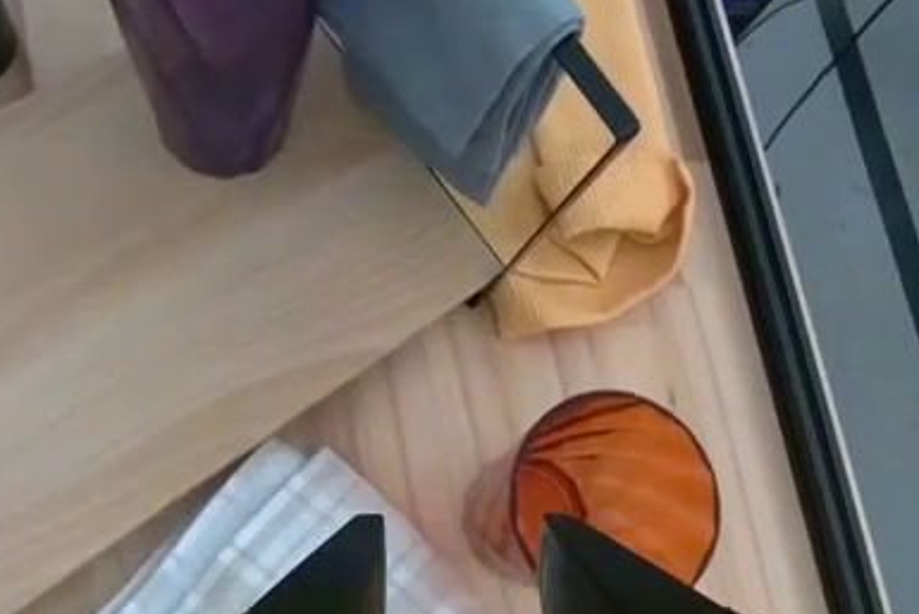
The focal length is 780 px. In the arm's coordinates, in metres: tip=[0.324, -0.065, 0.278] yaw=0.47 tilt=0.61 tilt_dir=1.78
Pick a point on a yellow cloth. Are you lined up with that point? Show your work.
Yellow cloth: pixel (605, 259)
Spot straight below the gripper: (325, 573)
Error right in the image: about 0.155 m
Error up in the image: about 0.175 m
Image right, in the arm's axes = (cos(yaw), sin(yaw)) = (cos(0.47), sin(0.47)) = (0.892, 0.453)
Image up, in the arm's axes = (-sin(yaw), cos(yaw)) = (-0.453, 0.892)
Move = error right * image right + error up * image up = 0.155 * (0.892, 0.453) + 0.175 * (-0.453, 0.892) = (0.059, 0.226) m
Target = tip + move = (0.324, -0.065) + (0.059, 0.226) = (0.383, 0.161) m
Length of the move = sqrt(0.059^2 + 0.226^2) = 0.234 m
Lined up (within 0.02 m)? 0.234 >= 0.02, so no
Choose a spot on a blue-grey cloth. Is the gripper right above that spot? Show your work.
Blue-grey cloth: pixel (449, 37)
Spot straight below the gripper: (325, 573)
Error right in the image: about 0.028 m
Error up in the image: about 0.184 m
Image right, in the arm's axes = (cos(yaw), sin(yaw)) = (cos(0.47), sin(0.47)) = (0.892, 0.453)
Image up, in the arm's axes = (-sin(yaw), cos(yaw)) = (-0.453, 0.892)
Move = error right * image right + error up * image up = 0.028 * (0.892, 0.453) + 0.184 * (-0.453, 0.892) = (-0.058, 0.177) m
Target = tip + move = (0.324, -0.065) + (-0.058, 0.177) = (0.266, 0.112) m
Length of the move = sqrt((-0.058)^2 + 0.177^2) = 0.186 m
Lined up (within 0.02 m)? 0.186 >= 0.02, so no
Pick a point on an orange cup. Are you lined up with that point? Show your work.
Orange cup: pixel (609, 467)
Spot straight below the gripper: (325, 573)
Error right in the image: about 0.136 m
Error up in the image: about 0.051 m
Image right, in the arm's axes = (cos(yaw), sin(yaw)) = (cos(0.47), sin(0.47)) = (0.892, 0.453)
Image up, in the arm's axes = (-sin(yaw), cos(yaw)) = (-0.453, 0.892)
Move = error right * image right + error up * image up = 0.136 * (0.892, 0.453) + 0.051 * (-0.453, 0.892) = (0.098, 0.107) m
Target = tip + move = (0.324, -0.065) + (0.098, 0.107) = (0.422, 0.042) m
Length of the move = sqrt(0.098^2 + 0.107^2) = 0.145 m
Lined up (within 0.02 m)? 0.145 >= 0.02, so no
